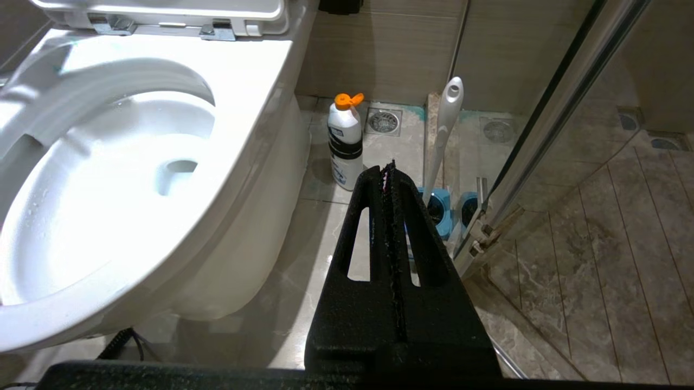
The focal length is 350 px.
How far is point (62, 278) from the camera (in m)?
0.439
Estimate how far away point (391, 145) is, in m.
0.911
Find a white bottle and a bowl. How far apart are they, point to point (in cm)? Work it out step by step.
White bottle: at (345, 143), depth ≈ 70.2 cm
Bowl: at (135, 163), depth ≈ 58.1 cm
Difference in the image plane ≈ 35.6 cm
Depth difference = 70.2 - 58.1 = 12.1 cm
Total distance = √(difference in the image plane² + depth difference²) = √(35.6² + 12.1²) = 37.6 cm
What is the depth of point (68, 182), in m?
0.507
